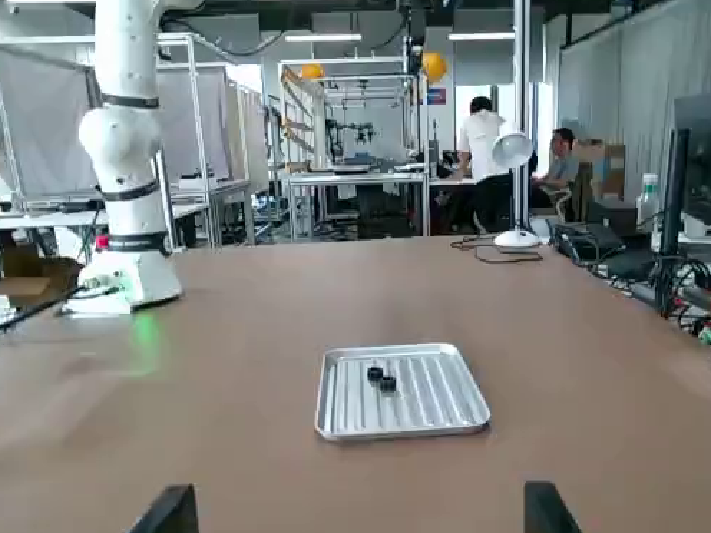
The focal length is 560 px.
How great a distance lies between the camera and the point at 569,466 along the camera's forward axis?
52.2 centimetres

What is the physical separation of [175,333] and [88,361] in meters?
0.157

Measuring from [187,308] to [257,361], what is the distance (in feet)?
1.204

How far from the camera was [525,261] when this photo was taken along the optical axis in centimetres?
141.8

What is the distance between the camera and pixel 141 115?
3.641 ft

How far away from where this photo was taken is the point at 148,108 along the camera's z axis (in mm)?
1124

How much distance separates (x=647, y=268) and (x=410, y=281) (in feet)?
1.765

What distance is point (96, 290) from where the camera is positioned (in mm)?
1133

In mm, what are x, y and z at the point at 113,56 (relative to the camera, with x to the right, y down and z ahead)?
(-441, -384, 1064)

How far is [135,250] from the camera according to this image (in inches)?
45.52

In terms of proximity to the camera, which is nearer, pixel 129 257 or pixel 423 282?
pixel 129 257

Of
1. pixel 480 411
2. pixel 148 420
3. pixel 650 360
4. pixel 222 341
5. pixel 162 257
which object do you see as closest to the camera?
pixel 480 411

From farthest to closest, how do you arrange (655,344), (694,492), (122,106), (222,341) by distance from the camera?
(122,106), (222,341), (655,344), (694,492)

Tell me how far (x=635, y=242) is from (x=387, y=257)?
0.679m

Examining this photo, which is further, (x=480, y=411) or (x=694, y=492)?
(x=480, y=411)

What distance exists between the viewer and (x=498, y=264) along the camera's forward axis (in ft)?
4.579

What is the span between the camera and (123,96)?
108.4cm

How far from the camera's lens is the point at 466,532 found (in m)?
0.444

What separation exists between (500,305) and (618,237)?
2.017 ft

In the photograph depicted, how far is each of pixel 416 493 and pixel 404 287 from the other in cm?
73.9

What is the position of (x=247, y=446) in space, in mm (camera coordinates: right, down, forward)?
(-117, 196, 603)

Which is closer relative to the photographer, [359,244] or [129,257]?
[129,257]

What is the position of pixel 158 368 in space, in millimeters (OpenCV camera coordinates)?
(-291, 153, 839)
